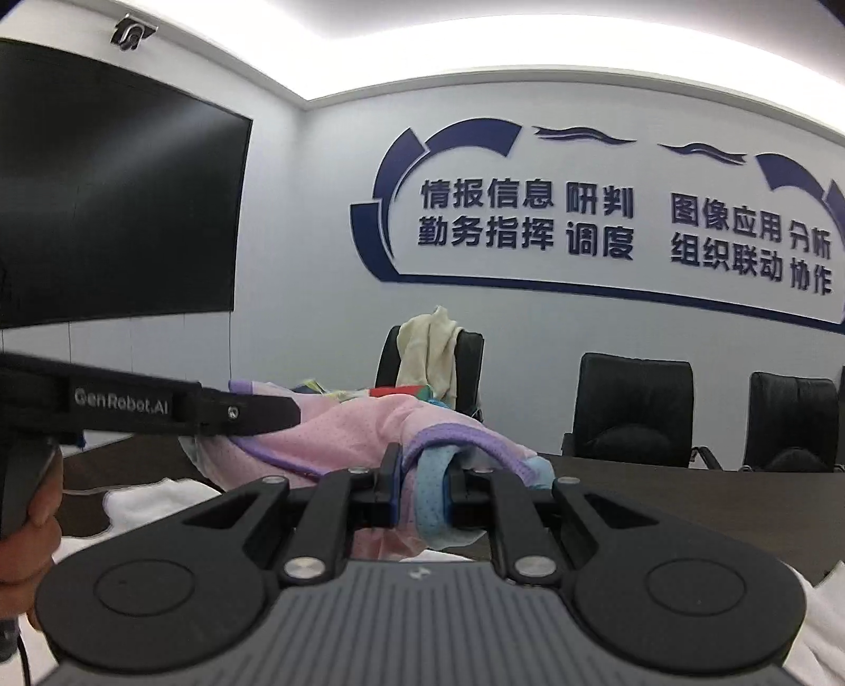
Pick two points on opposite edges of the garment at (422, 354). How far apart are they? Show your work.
Physical size ≈ 26.2 cm
Edges: (398, 353), (454, 357)
Size in pixels = √((454 - 398)² + (357 - 353)²) = 56 px
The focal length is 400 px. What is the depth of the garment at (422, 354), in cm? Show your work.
Depth = focal length × physical size / size in pixels = 400 × 26.2 / 56 = 187.1 cm
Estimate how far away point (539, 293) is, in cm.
233.3
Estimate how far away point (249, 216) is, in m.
2.439
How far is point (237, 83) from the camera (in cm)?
205.0
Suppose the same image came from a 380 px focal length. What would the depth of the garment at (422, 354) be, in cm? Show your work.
Depth = focal length × physical size / size in pixels = 380 × 26.2 / 56 = 177.8 cm
